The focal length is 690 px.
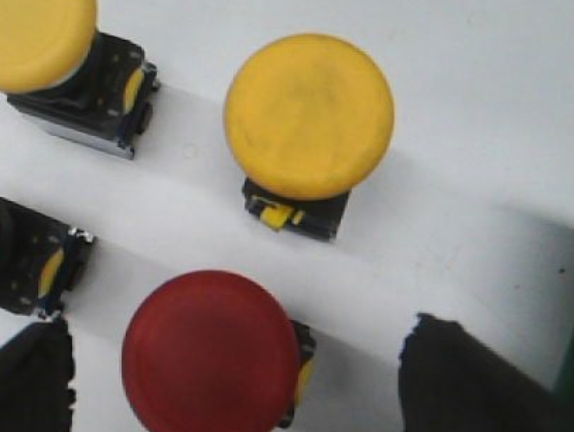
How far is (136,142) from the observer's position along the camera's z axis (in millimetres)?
235

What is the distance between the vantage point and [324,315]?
223 mm

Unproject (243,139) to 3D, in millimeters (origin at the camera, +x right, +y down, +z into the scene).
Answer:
(-10, -17, 155)

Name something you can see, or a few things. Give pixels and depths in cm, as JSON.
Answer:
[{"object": "white bench", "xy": [464, 55], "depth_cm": 23.5}]

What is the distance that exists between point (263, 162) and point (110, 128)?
7.0 cm

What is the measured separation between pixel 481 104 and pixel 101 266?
0.136m

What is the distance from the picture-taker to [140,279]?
0.227 metres

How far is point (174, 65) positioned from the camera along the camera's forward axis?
0.783ft

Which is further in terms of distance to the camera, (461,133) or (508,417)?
(461,133)

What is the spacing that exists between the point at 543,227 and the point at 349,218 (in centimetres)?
6.0

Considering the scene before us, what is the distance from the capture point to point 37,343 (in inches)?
4.31

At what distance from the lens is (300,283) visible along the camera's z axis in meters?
0.225

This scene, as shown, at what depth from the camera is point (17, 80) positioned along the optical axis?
6.30 inches

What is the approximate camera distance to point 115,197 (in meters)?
0.232

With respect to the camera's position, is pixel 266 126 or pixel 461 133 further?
pixel 461 133

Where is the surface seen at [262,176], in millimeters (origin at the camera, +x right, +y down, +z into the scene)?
(-6, -9, 155)

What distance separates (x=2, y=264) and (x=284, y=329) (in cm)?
8.1
